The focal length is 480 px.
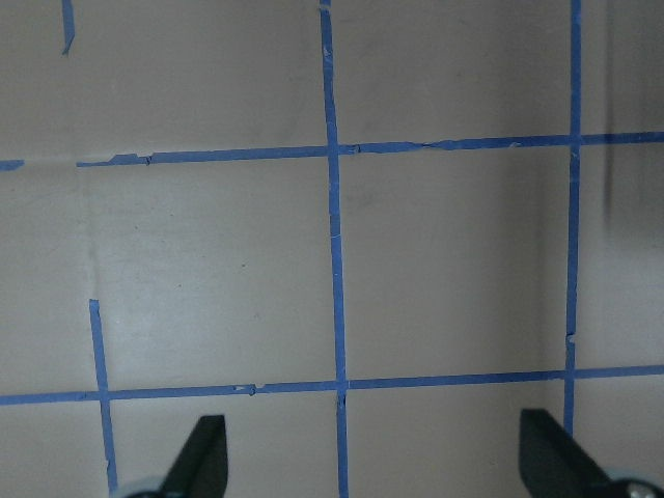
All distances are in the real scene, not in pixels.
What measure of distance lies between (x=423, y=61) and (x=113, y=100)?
300 mm

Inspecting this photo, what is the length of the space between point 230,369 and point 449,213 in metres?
0.274

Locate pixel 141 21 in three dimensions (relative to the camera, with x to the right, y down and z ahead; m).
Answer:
(-0.185, -0.212, 0.451)

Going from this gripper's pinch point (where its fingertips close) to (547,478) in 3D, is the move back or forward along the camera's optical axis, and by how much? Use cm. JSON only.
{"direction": "back", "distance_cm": 3.3}

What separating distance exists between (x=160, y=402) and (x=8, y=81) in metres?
0.348

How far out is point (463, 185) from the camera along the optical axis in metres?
0.474

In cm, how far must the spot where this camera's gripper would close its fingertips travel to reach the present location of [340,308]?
32.8

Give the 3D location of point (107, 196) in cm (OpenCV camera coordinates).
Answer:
(-22.6, -4.8, 47.0)

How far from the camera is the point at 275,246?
479 millimetres

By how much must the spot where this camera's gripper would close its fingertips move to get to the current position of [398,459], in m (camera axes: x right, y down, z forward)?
(0.054, 0.166, 0.349)

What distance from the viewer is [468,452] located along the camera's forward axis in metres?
0.509

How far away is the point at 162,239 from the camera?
47.6cm

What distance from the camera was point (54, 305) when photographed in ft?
1.585

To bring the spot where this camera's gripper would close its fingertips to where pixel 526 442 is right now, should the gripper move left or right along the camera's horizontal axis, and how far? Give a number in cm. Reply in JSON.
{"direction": "right", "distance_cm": 4.5}

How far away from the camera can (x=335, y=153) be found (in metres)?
0.468

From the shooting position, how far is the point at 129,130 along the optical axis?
463 mm

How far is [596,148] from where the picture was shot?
1.546 feet

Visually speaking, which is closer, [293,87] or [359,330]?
[293,87]

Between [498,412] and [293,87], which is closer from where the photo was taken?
[293,87]

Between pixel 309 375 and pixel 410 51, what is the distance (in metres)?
0.336

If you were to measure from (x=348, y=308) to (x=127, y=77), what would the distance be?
0.310 meters

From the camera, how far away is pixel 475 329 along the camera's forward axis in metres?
0.493

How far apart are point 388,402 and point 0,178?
1.468 feet

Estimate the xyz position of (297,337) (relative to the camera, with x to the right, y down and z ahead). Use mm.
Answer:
(-42, 94, 491)
